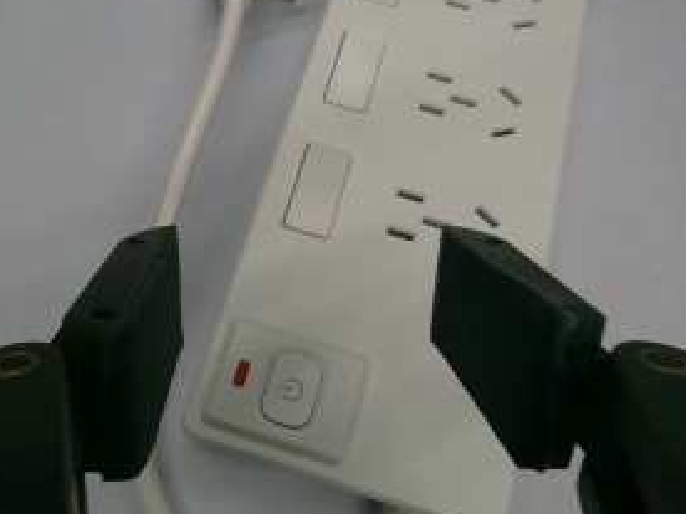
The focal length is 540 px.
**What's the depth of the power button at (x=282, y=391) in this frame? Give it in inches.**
About 5.4 inches

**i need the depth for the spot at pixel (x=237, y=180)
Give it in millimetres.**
About 185 millimetres

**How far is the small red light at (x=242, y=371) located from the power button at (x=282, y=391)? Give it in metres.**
About 0.011 metres

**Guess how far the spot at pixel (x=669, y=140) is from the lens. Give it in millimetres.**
About 217 millimetres

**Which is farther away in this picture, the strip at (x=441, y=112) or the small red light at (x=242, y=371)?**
The strip

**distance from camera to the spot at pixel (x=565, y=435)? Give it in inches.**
About 3.2 inches

